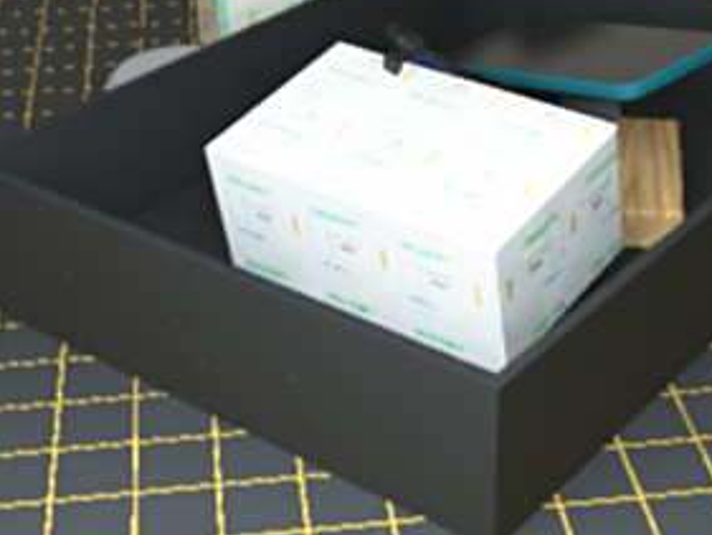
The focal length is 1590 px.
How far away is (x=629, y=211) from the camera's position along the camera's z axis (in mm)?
783

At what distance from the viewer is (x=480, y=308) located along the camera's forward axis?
0.683 meters

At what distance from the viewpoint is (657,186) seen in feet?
2.635

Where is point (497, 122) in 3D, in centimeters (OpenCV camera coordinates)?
(6.5, -6.6, 72.6)

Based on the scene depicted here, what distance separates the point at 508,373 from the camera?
1.892 feet

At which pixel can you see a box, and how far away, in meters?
(421, 201), 0.689 meters

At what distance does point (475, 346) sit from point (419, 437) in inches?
4.06

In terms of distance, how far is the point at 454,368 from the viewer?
0.580m

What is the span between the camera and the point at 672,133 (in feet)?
2.805

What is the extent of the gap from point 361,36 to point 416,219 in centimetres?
28.3

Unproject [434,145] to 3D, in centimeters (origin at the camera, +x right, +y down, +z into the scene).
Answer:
(3.6, -5.5, 71.9)

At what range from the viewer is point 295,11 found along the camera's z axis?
88.2 centimetres

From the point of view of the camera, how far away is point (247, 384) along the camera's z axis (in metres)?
0.662
